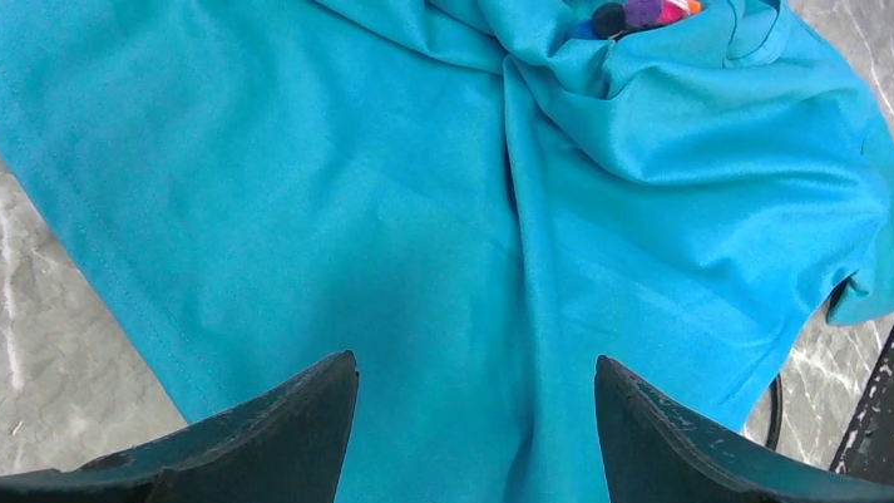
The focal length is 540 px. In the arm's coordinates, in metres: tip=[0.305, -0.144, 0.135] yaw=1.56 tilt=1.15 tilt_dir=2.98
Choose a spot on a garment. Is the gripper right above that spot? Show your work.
Garment: at (433, 187)
Spot straight below the gripper: (409, 394)
Gap right in the image ≈ 0.007 m
Gap up in the image ≈ 0.104 m
Image right, in the arm's axes = (cos(yaw), sin(yaw)) = (cos(1.56), sin(1.56)) = (0.011, 1.000)
Image up, in the arm's axes = (-sin(yaw), cos(yaw)) = (-1.000, 0.011)
Move = gap right × image right + gap up × image up = 0.007 × (0.011, 1.000) + 0.104 × (-1.000, 0.011) = (-0.104, 0.008) m
Goal = tip + move = (0.305, -0.144) + (-0.104, 0.008) = (0.201, -0.136) m
Distance to move = √((-0.104)² + 0.008²) = 0.104 m
Lined up (within 0.02 m)? 0.104 ≥ 0.02, so no
